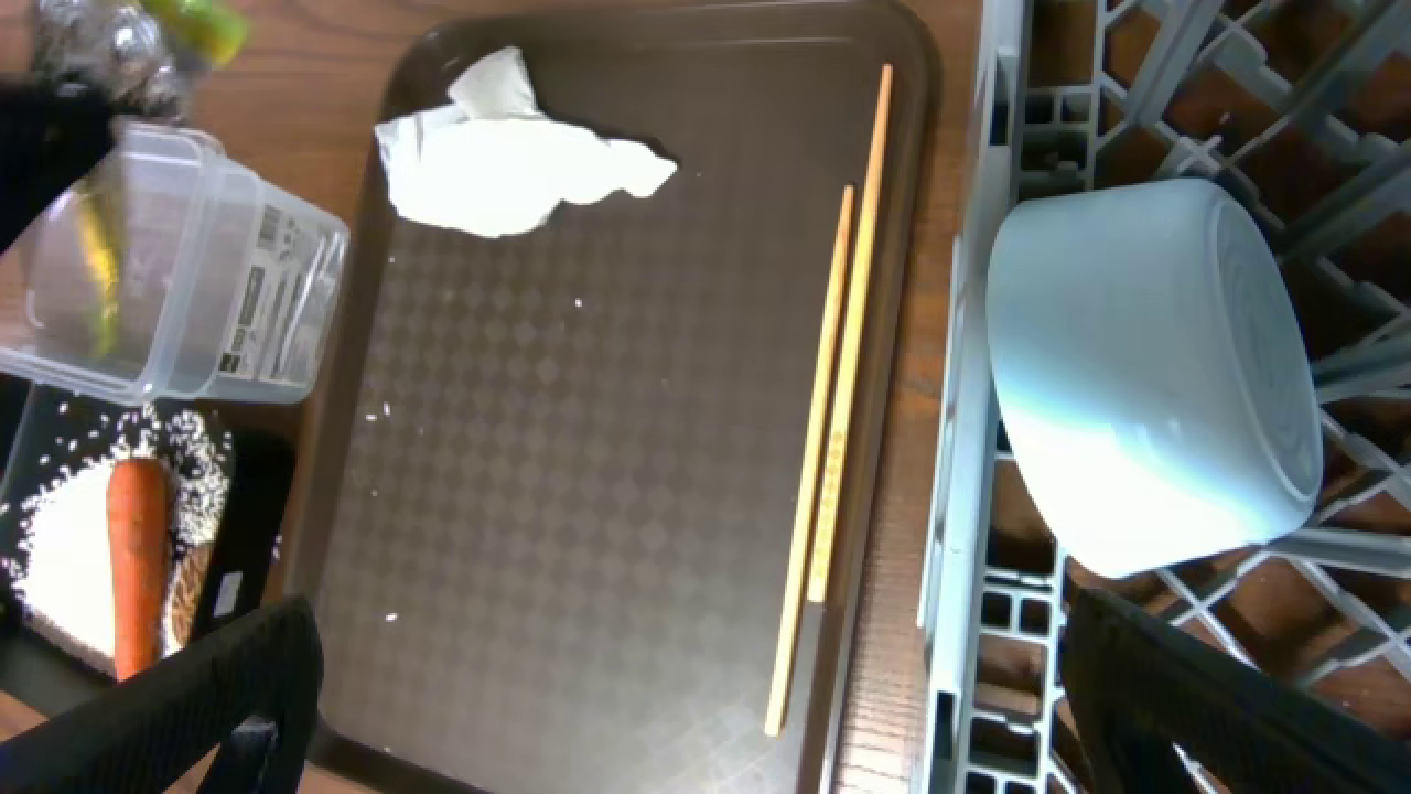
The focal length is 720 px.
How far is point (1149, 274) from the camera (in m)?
0.174
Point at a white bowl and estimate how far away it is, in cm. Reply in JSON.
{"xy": [1154, 378], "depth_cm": 16.8}
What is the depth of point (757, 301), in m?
0.332
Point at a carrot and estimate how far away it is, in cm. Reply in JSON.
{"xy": [139, 477], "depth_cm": 41.9}
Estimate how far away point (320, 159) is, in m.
0.437
